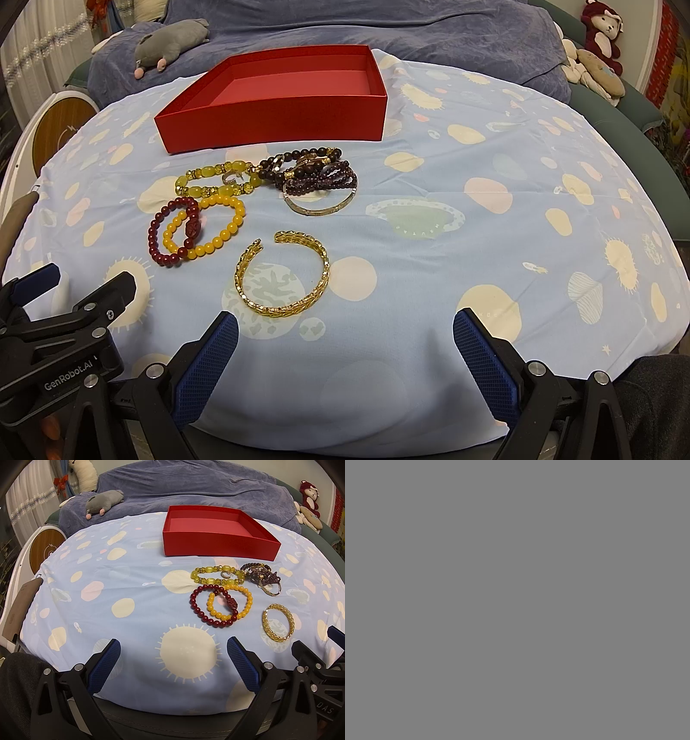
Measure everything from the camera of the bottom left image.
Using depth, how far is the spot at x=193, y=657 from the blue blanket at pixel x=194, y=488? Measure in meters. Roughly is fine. Around 1.37 meters.
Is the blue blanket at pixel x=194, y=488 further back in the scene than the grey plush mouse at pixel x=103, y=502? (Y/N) Y
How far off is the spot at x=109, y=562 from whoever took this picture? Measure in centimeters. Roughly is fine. Approximately 24 centimeters.
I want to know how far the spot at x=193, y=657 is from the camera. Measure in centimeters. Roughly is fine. About 13 centimeters from the camera.
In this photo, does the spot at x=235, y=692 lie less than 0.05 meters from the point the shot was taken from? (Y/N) N
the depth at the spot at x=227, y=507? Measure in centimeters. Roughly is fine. Maybe 73 centimeters.
